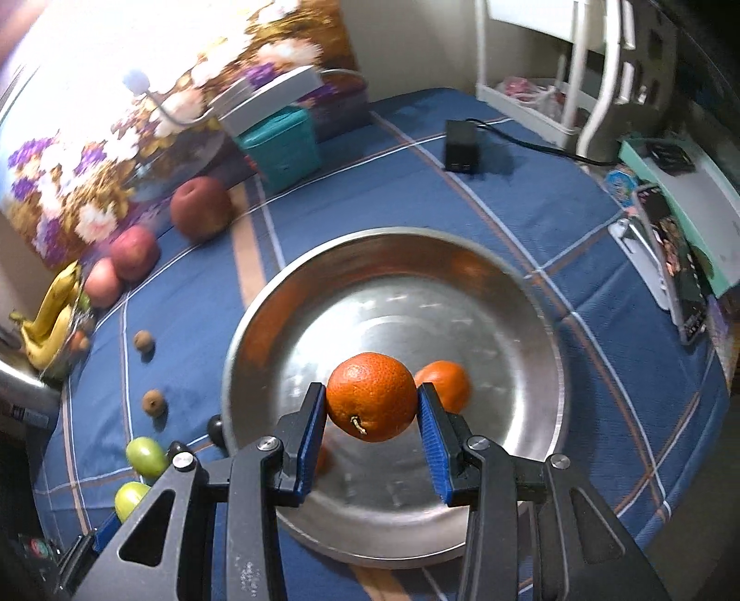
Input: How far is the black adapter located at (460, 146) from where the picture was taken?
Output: ~24 cm
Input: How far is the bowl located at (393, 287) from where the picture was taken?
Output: ~22 cm
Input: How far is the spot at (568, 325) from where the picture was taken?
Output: ~19 cm
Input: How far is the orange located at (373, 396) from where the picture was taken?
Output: ~10 cm
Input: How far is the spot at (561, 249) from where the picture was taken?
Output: ~22 cm
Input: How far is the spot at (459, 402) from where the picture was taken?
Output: ~16 cm
